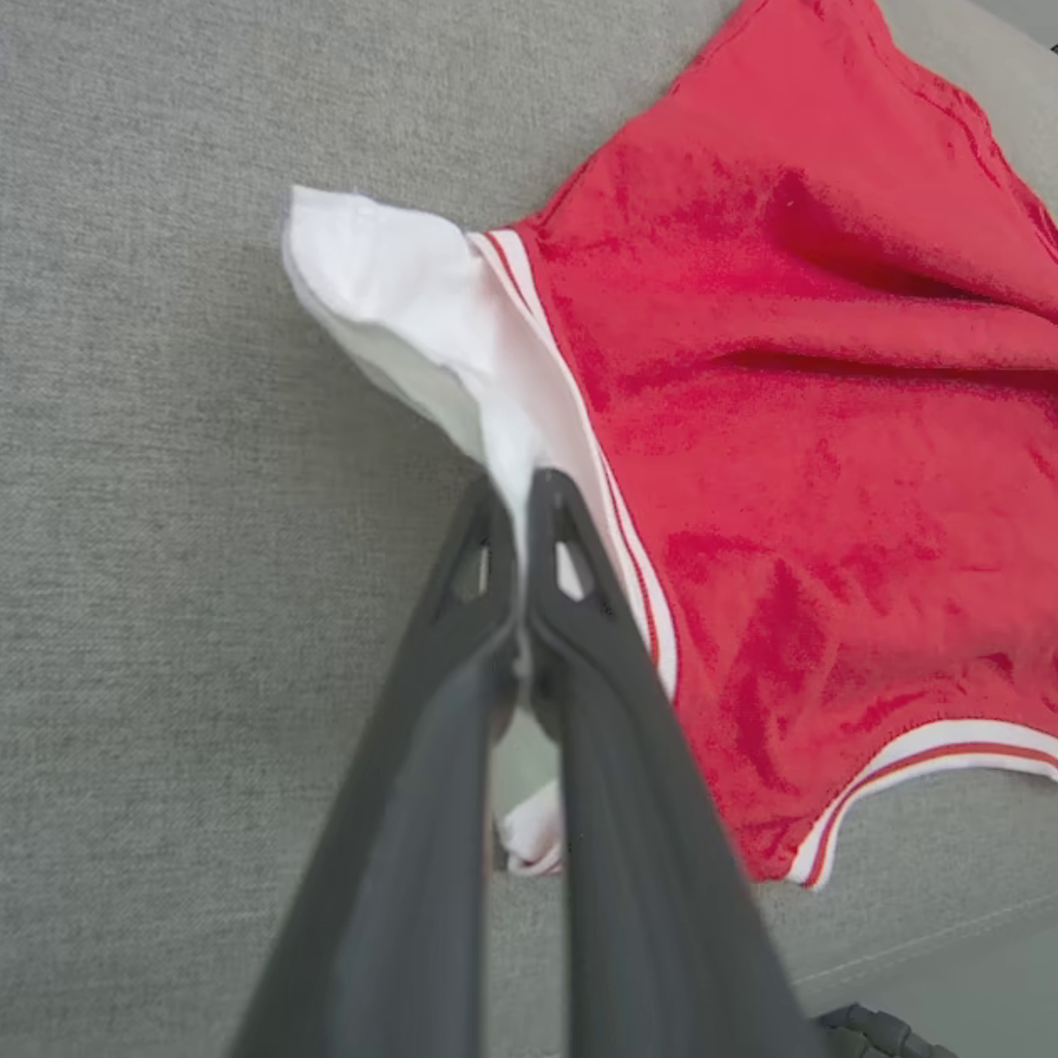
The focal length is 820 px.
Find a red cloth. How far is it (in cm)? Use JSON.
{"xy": [852, 349], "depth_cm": 26.2}
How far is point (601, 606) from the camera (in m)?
0.082
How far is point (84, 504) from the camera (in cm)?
16.2
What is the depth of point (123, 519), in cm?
16.5
